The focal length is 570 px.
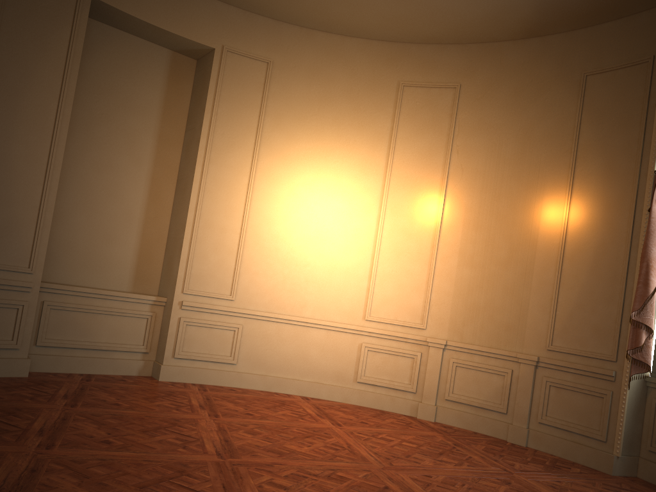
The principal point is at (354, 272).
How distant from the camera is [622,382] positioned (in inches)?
196

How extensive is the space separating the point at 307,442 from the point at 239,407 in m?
1.19

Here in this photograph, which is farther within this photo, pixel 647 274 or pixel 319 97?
pixel 319 97

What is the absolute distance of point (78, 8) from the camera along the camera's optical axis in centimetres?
544

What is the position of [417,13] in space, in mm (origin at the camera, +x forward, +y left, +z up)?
(6014, -668, 2736)

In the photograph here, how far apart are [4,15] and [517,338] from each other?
560 centimetres

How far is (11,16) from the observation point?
4979 millimetres

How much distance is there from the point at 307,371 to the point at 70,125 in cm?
368

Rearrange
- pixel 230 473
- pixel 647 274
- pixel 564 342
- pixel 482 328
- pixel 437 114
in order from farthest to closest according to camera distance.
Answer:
pixel 437 114 > pixel 482 328 > pixel 564 342 > pixel 647 274 > pixel 230 473

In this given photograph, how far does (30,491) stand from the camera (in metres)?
2.78

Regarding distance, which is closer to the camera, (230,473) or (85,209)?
(230,473)

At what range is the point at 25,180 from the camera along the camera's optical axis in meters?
5.22

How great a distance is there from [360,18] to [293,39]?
0.87m

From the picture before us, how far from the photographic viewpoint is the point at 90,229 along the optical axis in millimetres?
6148

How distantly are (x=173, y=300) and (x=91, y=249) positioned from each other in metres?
1.03

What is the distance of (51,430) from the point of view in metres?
3.81

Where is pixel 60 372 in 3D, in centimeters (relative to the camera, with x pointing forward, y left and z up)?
(576, 298, -102)

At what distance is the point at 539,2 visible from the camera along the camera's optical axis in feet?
17.9

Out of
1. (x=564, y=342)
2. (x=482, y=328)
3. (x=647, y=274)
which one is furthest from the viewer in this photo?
(x=482, y=328)

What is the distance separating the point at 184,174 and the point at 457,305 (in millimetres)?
3446

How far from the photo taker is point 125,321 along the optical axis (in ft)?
20.2

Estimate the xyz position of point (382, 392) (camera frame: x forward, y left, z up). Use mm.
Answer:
(6417, -315, -1357)
